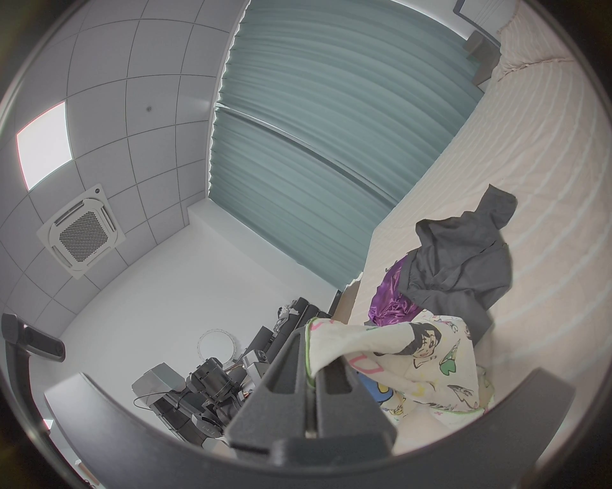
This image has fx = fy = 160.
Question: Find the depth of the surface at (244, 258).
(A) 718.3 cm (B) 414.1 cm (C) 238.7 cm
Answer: (C) 238.7 cm

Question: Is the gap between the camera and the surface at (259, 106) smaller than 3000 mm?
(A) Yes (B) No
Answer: (A) Yes

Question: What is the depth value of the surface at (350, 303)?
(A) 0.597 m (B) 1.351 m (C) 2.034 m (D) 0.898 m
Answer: (C) 2.034 m

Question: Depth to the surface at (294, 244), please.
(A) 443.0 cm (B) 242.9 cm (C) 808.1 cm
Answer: (B) 242.9 cm

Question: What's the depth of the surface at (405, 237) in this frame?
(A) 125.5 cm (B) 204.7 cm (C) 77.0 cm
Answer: (C) 77.0 cm

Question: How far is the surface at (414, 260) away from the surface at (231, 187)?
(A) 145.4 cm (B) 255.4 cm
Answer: (B) 255.4 cm

